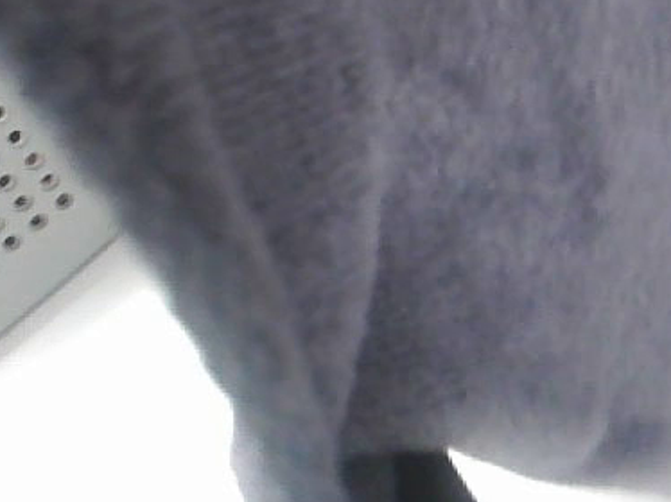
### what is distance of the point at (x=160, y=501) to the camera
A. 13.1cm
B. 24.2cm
B.

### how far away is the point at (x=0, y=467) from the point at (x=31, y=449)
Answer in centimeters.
0.9cm

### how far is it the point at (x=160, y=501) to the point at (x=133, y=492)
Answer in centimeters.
0.8cm

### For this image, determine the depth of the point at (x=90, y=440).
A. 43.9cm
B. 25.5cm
B.

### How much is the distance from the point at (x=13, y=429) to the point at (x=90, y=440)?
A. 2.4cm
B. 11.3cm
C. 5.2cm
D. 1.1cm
A.

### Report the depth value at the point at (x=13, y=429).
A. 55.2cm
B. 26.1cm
B.

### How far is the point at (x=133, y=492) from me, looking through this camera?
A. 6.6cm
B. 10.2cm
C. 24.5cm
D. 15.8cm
C.

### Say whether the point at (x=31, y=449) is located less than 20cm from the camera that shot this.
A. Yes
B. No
B.

